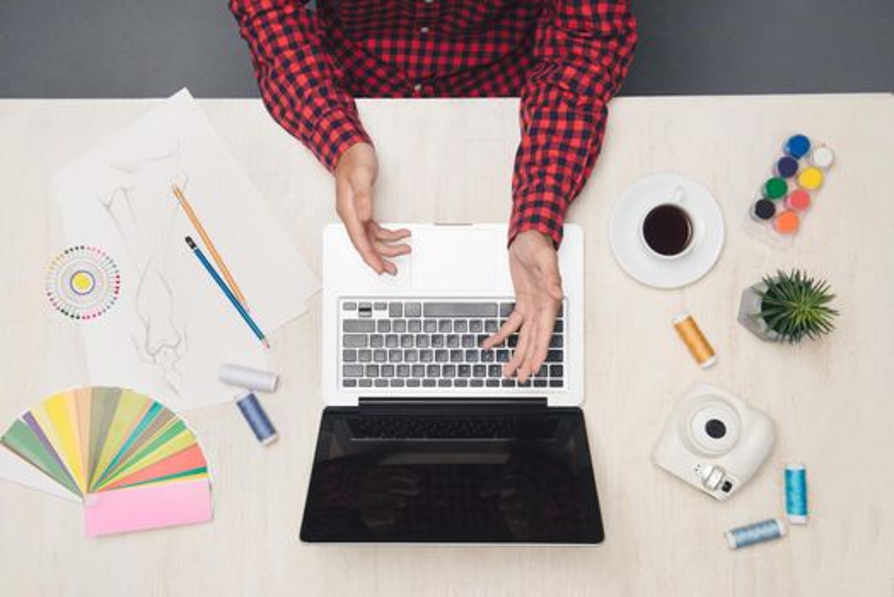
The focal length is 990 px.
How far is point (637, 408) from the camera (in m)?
1.184
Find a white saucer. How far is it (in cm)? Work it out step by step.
Position in the image: (644, 255)
Edges: (616, 260), (715, 200)
Size in pixels = √((715 - 616)² + (260 - 200)²) = 116 px
True size ≈ 14.0 cm
Depth = focal length × true size / size in pixels = 990 × 14.0 / 116 = 119.5 cm
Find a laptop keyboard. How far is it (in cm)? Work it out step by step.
Position in the image: (435, 345)
Edges: (342, 340), (563, 353)
Size in pixels = √((563 - 342)² + (353 - 340)²) = 221 px
True size ≈ 26.4 cm
Depth = focal length × true size / size in pixels = 990 × 26.4 / 221 = 118.3 cm
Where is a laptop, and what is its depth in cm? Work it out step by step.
Position in the image: (447, 403)
Edges: (400, 226), (485, 543)
Size in pixels = √((485 - 400)² + (543 - 226)²) = 328 px
True size ≈ 38.5 cm
Depth = focal length × true size / size in pixels = 990 × 38.5 / 328 = 116.2 cm
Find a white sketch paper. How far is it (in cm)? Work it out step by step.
Position in the image: (162, 265)
Edges: (145, 115), (210, 401)
Size in pixels = √((210 - 145)² + (401 - 115)²) = 293 px
True size ≈ 35.7 cm
Depth = focal length × true size / size in pixels = 990 × 35.7 / 293 = 120.6 cm
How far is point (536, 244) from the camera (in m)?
1.148
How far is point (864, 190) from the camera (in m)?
1.202
